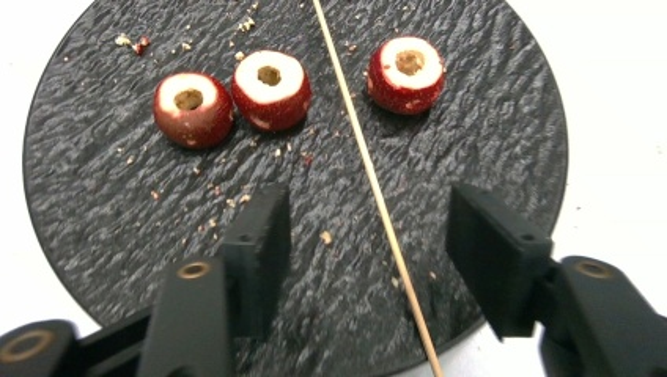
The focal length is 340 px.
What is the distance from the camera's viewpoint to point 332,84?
15.4cm

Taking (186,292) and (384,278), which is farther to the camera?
(384,278)

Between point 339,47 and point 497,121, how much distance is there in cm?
7.9

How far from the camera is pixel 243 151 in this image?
0.141 m

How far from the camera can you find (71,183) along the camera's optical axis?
123 mm

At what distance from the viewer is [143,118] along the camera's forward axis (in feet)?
0.461

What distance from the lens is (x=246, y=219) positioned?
7.8 centimetres

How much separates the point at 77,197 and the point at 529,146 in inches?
6.71

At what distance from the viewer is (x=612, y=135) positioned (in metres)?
0.158

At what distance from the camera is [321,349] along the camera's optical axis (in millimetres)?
106

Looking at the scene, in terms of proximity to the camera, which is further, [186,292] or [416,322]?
[416,322]

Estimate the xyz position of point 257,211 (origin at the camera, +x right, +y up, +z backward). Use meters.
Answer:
(-0.018, -0.005, -0.082)

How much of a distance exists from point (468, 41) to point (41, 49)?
207 millimetres

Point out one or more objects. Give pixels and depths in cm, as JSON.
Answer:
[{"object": "dark plate", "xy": [101, 259], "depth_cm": 11.4}]

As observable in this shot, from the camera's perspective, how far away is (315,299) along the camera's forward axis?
0.116 metres

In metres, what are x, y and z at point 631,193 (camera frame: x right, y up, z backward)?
(0.130, -0.002, -0.148)

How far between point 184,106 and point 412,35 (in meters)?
0.108

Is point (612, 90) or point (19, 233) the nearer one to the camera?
point (19, 233)
